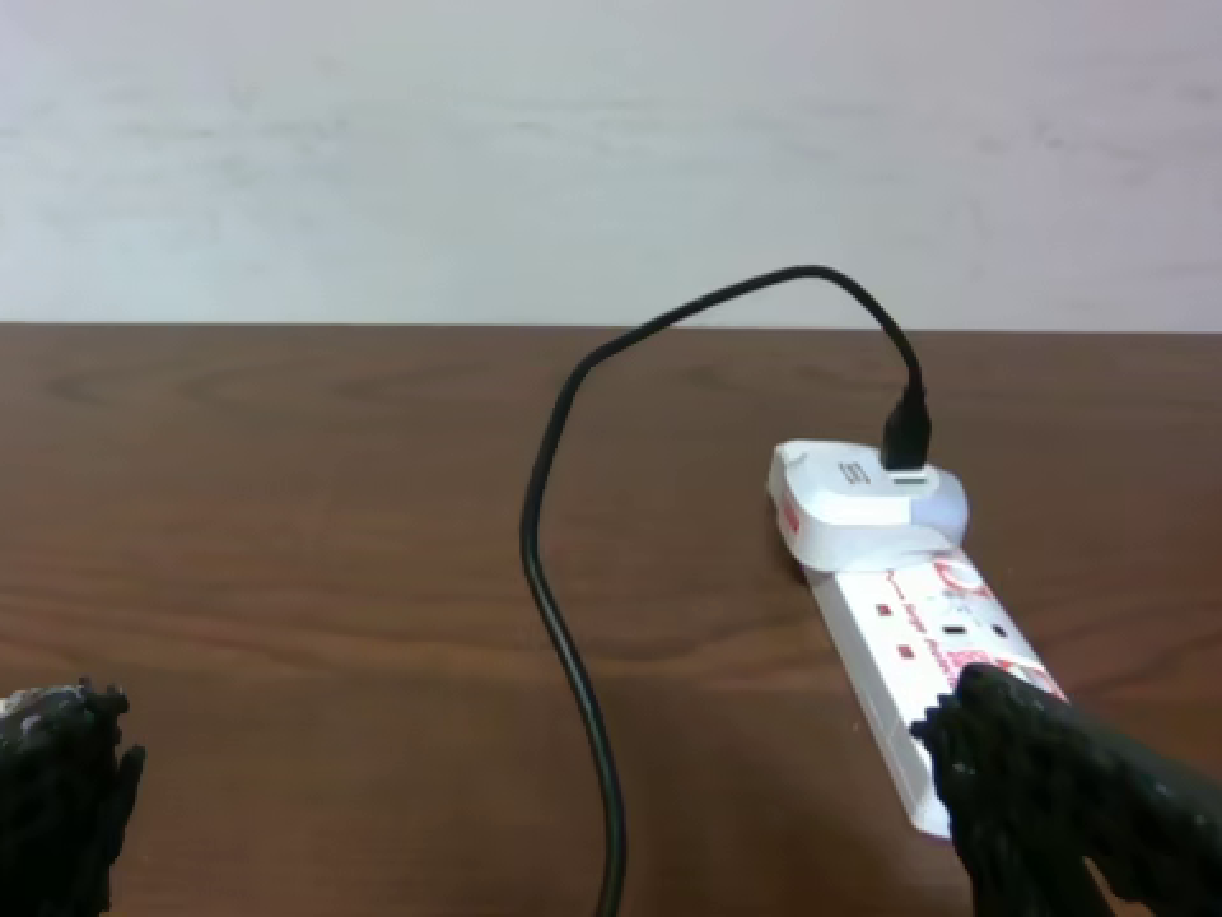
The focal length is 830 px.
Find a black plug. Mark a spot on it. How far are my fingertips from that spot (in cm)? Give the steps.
Where the fingertips would meet: at (505, 758), depth ≈ 9.5 cm
Black plug: at (907, 431), depth ≈ 33.7 cm
Ahead = object depth − fingertip depth = 33.7 − 9.5 = 24.2 cm
Right of the fingertips ≈ 16.4 cm
Down from the fingertips ≈ -4.4 cm
Straight-line distance = √(ahead² + right² + down²) = √(24.2² + 16.4² + (-4.4)²) = 29.6 cm
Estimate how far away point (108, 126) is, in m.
0.559
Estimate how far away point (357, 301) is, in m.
0.621
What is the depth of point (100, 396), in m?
0.530
